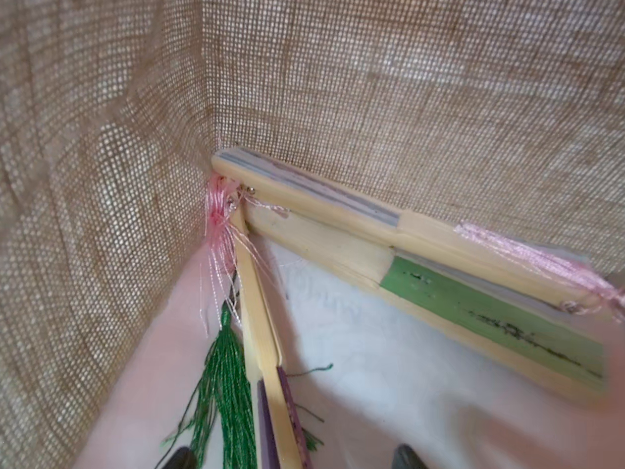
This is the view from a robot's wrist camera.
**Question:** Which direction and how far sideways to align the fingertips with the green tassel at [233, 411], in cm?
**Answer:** Left 2.9 cm

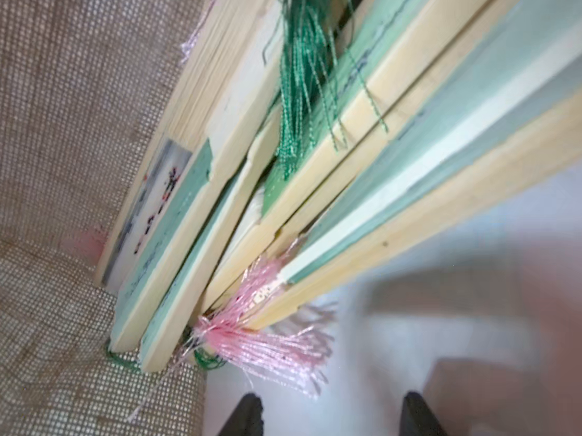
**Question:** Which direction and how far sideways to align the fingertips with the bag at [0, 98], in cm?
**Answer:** Left 15.8 cm

